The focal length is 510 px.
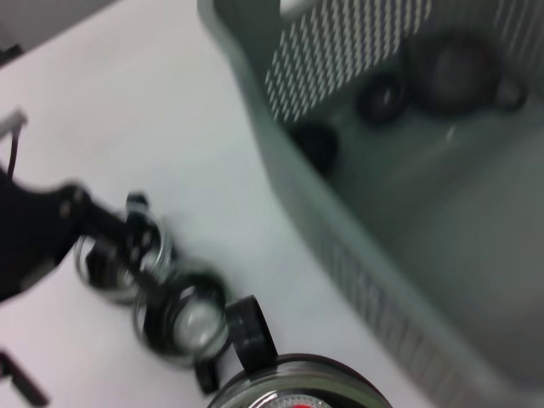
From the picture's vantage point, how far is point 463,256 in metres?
0.41

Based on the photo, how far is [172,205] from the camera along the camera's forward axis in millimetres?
478

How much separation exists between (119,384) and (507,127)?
15.47 inches

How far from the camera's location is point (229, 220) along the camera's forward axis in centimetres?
46.0

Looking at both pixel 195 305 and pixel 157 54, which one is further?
pixel 157 54

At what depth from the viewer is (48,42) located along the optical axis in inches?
24.29

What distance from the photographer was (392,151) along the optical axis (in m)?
0.47

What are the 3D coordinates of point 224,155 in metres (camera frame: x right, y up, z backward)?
(-0.050, 0.049, -0.495)

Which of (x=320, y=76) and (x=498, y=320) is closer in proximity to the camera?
(x=498, y=320)

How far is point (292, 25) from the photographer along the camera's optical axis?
0.40m

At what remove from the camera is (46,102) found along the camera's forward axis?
0.57 metres

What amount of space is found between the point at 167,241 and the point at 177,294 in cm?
4.4

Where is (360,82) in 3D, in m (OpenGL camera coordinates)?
(0.080, 0.119, -0.493)

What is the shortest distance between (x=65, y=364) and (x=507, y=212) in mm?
379

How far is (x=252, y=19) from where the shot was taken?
366mm

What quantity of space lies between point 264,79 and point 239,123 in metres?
0.10

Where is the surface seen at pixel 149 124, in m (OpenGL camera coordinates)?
(-0.131, 0.085, -0.530)

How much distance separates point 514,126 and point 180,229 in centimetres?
31.2

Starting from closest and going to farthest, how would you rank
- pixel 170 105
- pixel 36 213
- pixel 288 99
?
pixel 36 213 < pixel 288 99 < pixel 170 105

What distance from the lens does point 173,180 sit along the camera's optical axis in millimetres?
491

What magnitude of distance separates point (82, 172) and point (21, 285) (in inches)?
10.70

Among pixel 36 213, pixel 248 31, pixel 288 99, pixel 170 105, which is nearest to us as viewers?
pixel 36 213

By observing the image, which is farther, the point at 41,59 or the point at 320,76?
the point at 41,59
